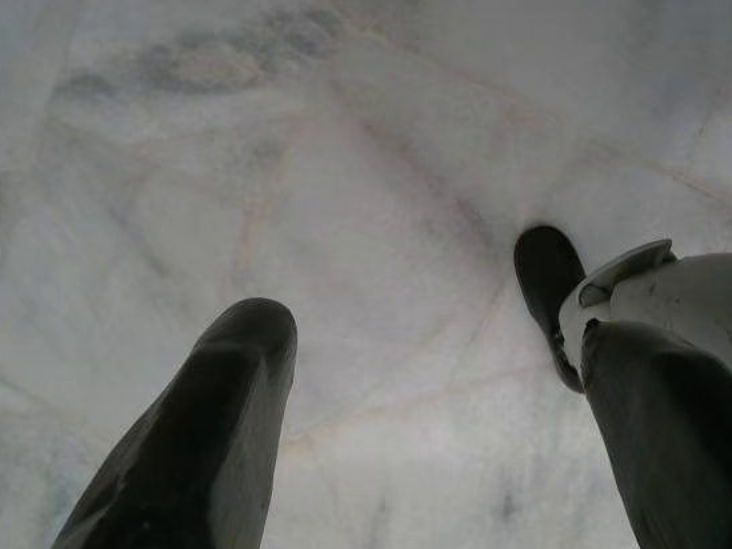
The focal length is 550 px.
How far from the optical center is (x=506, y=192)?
0.613 meters

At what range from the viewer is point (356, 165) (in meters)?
0.641

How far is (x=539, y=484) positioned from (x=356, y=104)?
50.6 cm

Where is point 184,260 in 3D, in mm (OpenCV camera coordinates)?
(-233, -18, 700)

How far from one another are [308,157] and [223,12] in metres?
0.207

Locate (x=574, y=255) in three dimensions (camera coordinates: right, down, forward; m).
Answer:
(0.234, -0.022, 0.598)

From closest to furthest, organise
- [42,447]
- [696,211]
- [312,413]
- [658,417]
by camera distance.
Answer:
[658,417]
[696,211]
[312,413]
[42,447]

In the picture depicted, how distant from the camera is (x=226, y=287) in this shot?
69.3cm

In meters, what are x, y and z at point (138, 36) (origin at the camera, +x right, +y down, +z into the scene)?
(-0.288, -0.300, 0.688)

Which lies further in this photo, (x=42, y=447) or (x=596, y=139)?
(x=42, y=447)

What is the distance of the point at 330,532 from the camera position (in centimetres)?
70.3

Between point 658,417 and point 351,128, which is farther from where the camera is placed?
point 351,128

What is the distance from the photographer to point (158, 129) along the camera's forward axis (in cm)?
69.2

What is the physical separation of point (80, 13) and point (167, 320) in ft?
1.347

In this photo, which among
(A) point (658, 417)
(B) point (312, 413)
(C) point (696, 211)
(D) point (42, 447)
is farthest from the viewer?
(D) point (42, 447)

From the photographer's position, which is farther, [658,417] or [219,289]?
[219,289]

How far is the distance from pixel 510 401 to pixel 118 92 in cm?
62.7

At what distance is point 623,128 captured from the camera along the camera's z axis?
58.2cm

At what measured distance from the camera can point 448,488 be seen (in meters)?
0.665

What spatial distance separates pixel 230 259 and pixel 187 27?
291 millimetres

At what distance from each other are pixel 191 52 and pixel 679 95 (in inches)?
22.48

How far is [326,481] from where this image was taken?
0.695m

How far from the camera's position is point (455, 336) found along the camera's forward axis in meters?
0.642
